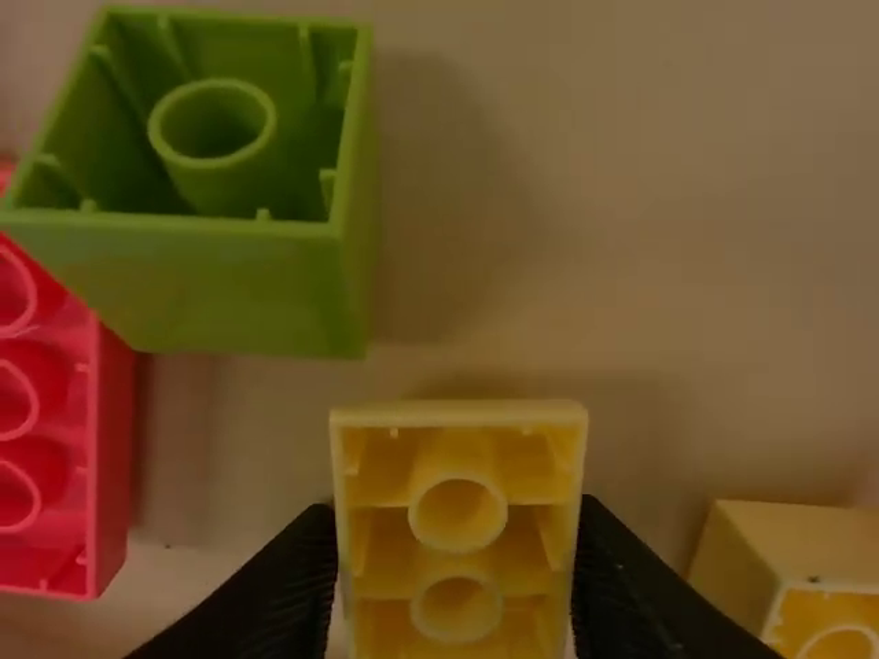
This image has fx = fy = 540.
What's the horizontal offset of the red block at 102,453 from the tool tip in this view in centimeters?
Left by 5.3 centimeters
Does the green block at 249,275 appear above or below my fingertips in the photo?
Above
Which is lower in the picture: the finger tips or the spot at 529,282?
The finger tips
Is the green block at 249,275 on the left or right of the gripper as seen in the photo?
Left
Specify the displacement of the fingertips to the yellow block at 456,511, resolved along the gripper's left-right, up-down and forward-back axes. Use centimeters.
Right by 0.0 centimeters, then up by 1.4 centimeters, then back by 1.0 centimeters
